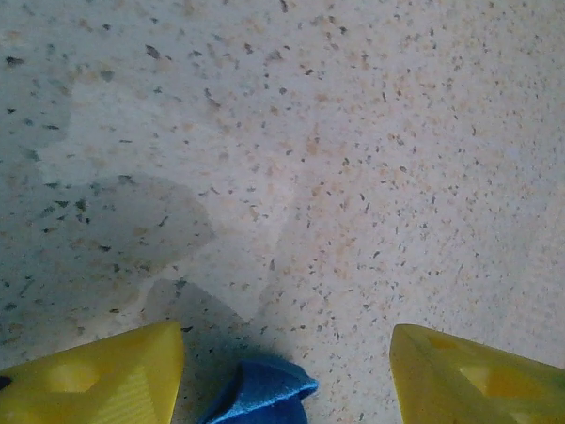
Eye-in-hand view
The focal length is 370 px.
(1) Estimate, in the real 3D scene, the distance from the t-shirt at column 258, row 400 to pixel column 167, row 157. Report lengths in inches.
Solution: 3.2 inches
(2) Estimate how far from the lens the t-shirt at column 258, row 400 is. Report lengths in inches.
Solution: 4.7 inches
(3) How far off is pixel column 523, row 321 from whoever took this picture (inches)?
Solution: 12.4 inches
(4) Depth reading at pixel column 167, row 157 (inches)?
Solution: 4.0 inches
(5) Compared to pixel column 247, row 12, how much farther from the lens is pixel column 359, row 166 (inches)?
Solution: 1.7 inches
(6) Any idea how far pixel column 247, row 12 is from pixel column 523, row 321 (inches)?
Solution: 13.4 inches
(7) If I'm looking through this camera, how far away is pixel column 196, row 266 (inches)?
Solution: 4.5 inches
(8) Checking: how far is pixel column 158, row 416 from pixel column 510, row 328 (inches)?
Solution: 12.3 inches
